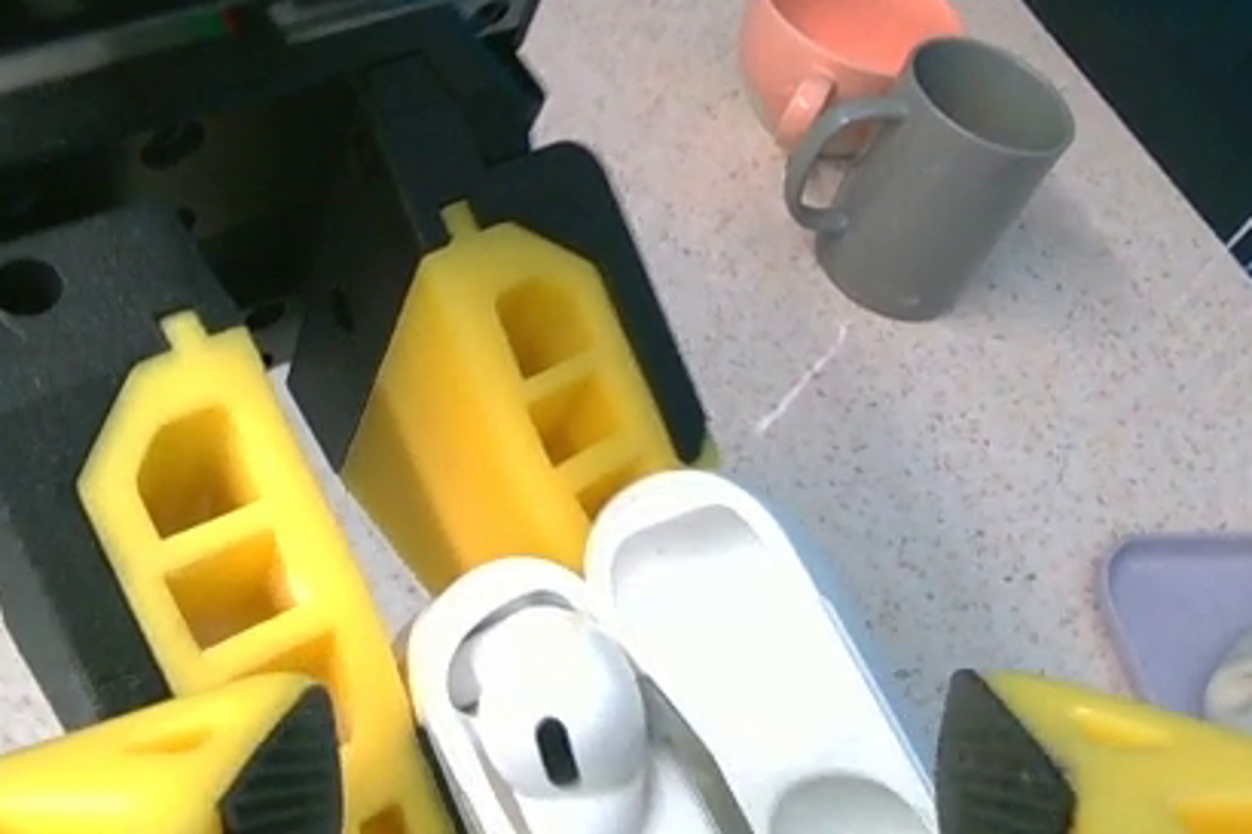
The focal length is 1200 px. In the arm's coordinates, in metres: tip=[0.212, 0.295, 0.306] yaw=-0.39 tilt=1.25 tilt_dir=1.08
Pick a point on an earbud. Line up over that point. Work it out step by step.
Earbud: at (560, 704)
Going straight down, the gripper lands at: (573, 829)
Offset right in the picture ≈ -0.003 m
Offset up in the picture ≈ 0.010 m
Picture right, in the arm's axes = (cos(yaw), sin(yaw)) = (cos(-0.39), sin(-0.39)) = (0.925, -0.380)
Picture up, in the arm's axes = (-sin(yaw), cos(yaw)) = (0.380, 0.925)
Move = offset right × picture right + offset up × picture up = -0.003 × (0.925, -0.380) + 0.010 × (0.380, 0.925) = (0.001, 0.010) m
New position = tip + move = (0.212, 0.295) + (0.001, 0.010) = (0.213, 0.305) m
Length of the move = √(0.001² + 0.010²) = 0.010 m
Lined up already (within 0.02 m)? 0.010 < 0.02, so yes
